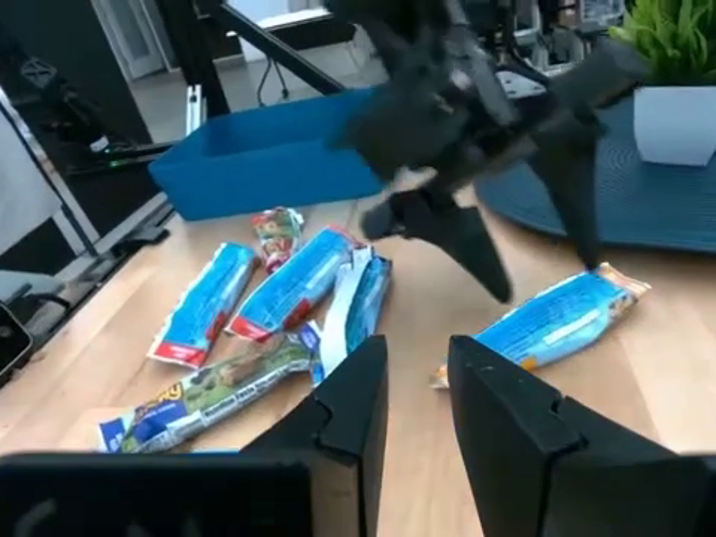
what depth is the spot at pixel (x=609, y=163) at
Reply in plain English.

The camera is 43.2 cm from the spot at pixel (x=609, y=163).

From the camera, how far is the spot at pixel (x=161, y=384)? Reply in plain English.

Looks like 32.2 cm.

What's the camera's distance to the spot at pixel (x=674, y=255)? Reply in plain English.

It's about 31.0 cm away.

